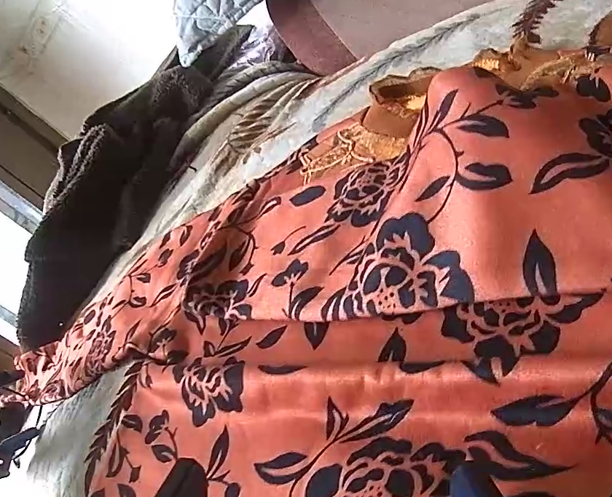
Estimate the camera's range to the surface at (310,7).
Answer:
It's 0.57 meters away.
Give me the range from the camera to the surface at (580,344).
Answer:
Maybe 0.14 meters.
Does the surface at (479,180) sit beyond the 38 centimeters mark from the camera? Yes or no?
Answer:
No
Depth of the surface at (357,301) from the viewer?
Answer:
Approximately 0.21 meters.
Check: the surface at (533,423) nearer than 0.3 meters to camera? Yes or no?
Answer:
Yes
